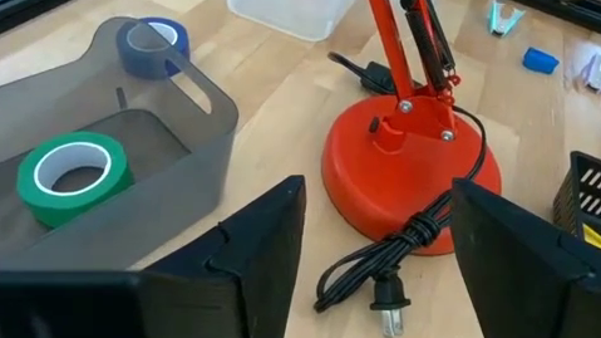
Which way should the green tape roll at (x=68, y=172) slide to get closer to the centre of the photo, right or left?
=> right
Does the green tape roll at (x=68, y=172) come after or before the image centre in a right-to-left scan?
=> after
